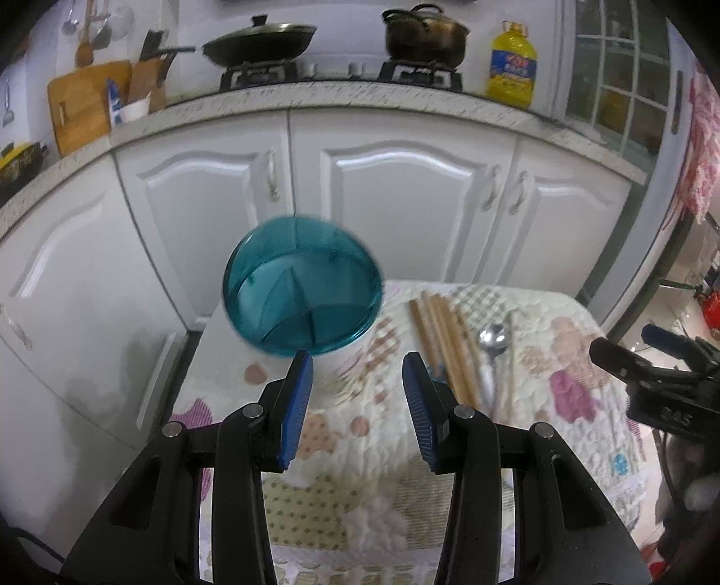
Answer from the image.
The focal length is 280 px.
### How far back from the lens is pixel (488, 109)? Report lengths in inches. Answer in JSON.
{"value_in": 14.5}

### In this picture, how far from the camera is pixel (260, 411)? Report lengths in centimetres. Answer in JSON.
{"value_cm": 7.8}

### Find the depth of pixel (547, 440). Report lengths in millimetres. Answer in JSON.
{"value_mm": 59}

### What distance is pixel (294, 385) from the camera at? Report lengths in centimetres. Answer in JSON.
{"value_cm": 9.5}

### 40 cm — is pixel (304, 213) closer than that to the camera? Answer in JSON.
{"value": false}

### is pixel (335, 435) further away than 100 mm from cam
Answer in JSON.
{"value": true}

